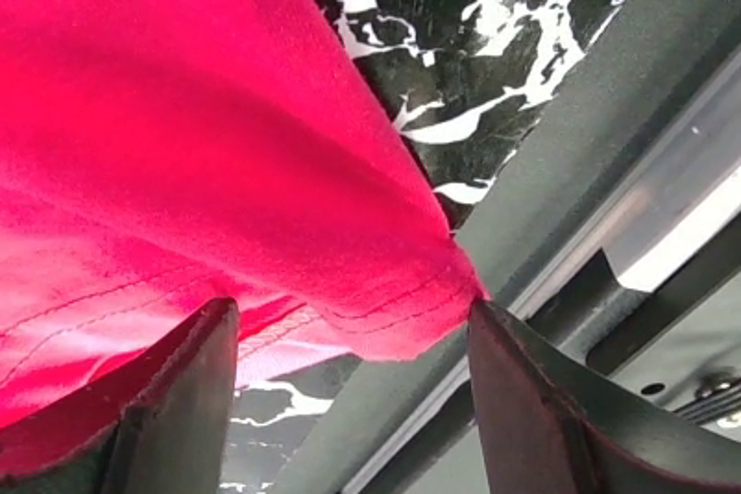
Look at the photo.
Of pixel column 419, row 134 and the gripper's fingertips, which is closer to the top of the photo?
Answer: pixel column 419, row 134
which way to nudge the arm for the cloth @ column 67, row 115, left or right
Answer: left
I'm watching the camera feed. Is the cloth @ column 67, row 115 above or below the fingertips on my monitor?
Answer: above
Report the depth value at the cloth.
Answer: 11.3cm
